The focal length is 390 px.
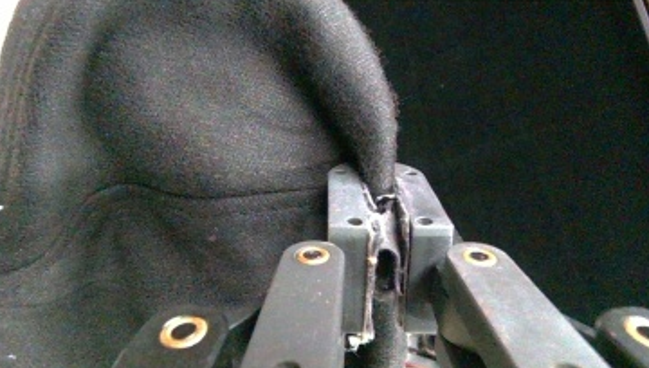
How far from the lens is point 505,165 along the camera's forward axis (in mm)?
1184

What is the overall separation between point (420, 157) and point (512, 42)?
46.7 centimetres

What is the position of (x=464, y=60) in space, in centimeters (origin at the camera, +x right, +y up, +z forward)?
(45.0, 39.7, 123.2)

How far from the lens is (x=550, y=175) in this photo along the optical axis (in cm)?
110.2

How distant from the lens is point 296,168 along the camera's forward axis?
0.121m

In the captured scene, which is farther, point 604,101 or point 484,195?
point 484,195

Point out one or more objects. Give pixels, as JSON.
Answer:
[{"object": "cloth", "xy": [137, 141]}]

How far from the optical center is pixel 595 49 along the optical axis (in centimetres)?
98.7

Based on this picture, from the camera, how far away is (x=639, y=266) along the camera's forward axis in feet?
3.239

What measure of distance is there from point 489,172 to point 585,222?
11.71 inches

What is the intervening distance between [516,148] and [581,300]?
47.2 cm

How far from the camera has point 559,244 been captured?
1.110 m

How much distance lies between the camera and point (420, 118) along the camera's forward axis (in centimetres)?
136.4

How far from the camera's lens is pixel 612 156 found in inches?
39.03

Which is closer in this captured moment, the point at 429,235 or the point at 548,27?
the point at 429,235

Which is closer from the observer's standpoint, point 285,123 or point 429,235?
point 429,235

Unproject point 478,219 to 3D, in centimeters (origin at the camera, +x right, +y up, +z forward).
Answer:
(50.7, -11.6, 126.5)

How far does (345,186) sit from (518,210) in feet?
4.037
